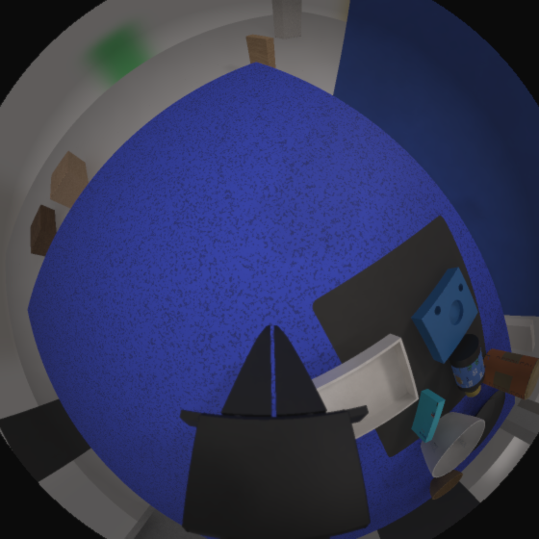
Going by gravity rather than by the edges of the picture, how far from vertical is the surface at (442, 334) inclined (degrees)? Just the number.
90
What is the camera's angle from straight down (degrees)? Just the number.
8
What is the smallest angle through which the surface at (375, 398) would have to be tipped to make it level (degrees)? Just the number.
0
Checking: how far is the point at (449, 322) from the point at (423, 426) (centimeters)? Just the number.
15.1
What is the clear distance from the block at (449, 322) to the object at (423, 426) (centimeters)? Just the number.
4.6
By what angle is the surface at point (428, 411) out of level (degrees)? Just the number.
90
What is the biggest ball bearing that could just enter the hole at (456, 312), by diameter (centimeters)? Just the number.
3.3
